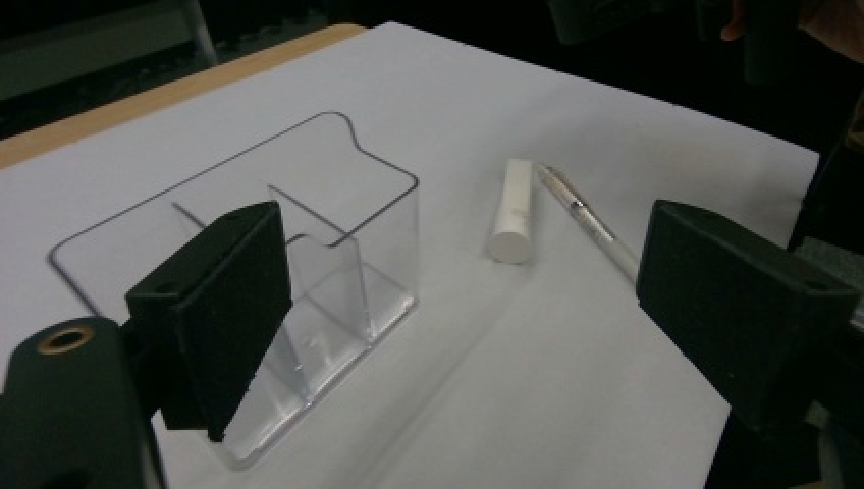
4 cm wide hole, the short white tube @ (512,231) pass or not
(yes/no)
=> Yes.
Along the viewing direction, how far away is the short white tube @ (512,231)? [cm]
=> 26.6 cm.
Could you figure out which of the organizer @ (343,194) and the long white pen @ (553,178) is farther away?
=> The long white pen.
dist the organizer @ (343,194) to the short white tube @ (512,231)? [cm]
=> 10.2 cm.
